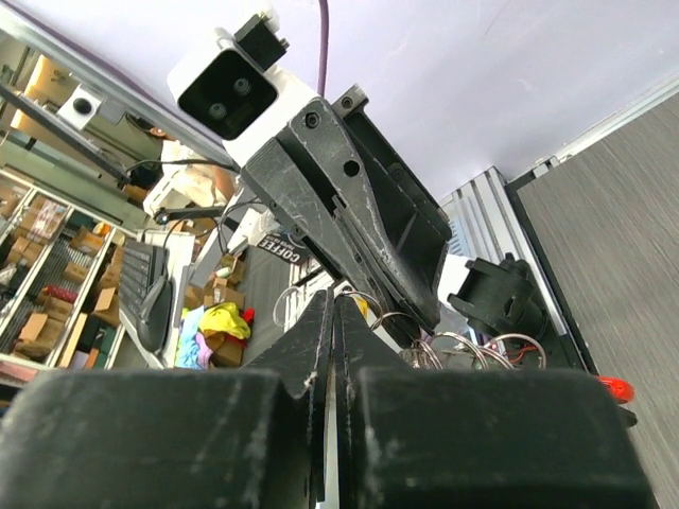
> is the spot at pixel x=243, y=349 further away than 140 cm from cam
yes
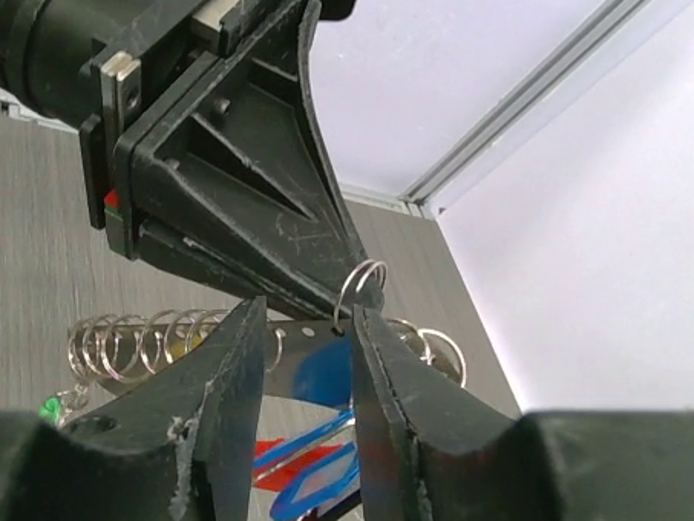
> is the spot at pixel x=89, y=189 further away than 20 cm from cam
no
